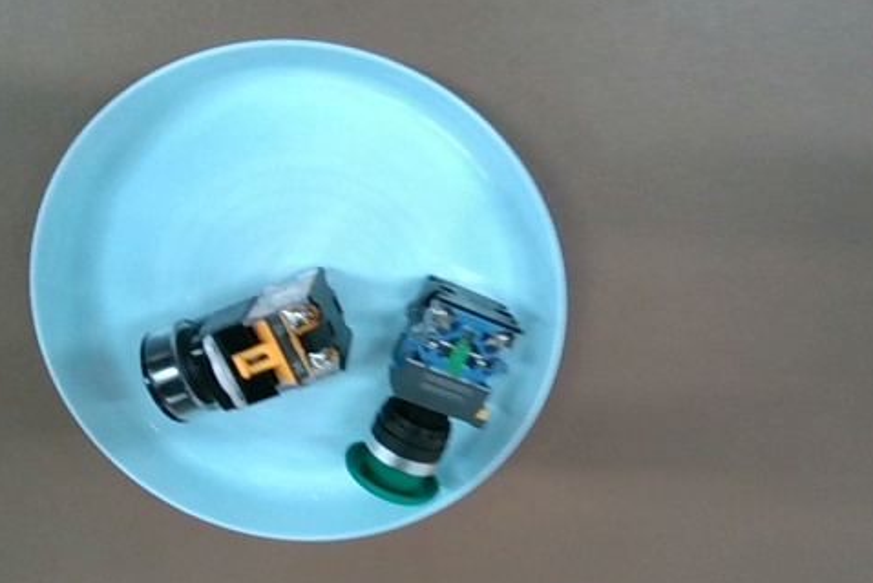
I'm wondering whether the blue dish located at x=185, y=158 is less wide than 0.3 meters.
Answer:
yes
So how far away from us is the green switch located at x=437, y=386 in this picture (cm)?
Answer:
Somewhere near 24.7 centimeters.
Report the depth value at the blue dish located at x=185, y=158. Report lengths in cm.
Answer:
The camera is 24.3 centimeters from the blue dish located at x=185, y=158.
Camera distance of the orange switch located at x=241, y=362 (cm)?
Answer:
Close to 23.4 centimeters.
